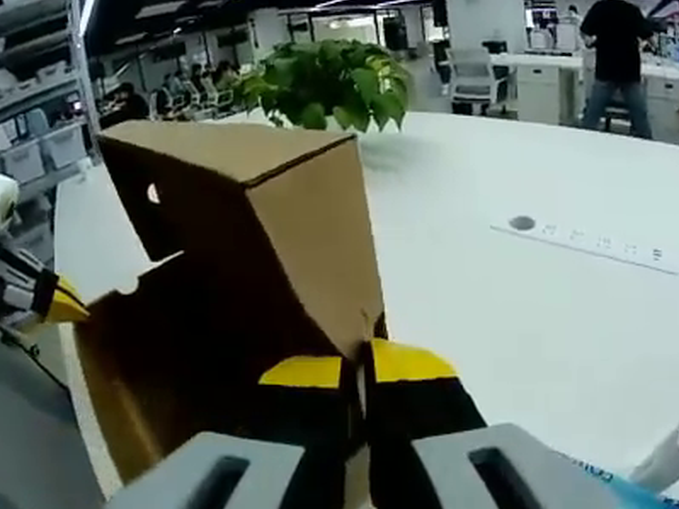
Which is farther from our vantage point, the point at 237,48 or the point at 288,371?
the point at 237,48

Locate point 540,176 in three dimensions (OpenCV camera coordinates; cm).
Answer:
(38.5, -13.7, 59.8)

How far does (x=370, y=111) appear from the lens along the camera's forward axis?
689mm

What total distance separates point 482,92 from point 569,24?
8.959ft

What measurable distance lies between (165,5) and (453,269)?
6.451 metres

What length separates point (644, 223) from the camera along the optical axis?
0.402 m

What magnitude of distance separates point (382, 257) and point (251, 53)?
6.377 metres

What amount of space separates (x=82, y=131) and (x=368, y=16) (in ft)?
16.797

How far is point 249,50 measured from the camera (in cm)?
548.2

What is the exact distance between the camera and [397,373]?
3.62 inches

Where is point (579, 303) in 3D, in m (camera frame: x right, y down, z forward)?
(0.259, 0.066, 0.328)

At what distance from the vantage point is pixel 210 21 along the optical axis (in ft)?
16.883

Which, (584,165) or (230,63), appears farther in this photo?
(230,63)

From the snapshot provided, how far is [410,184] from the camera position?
0.664m

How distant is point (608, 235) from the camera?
406mm

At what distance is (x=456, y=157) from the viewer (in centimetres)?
74.3

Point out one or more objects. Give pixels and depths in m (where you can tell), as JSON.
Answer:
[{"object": "big white table", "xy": [627, 312], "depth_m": 0.294}, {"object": "box", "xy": [256, 280]}]
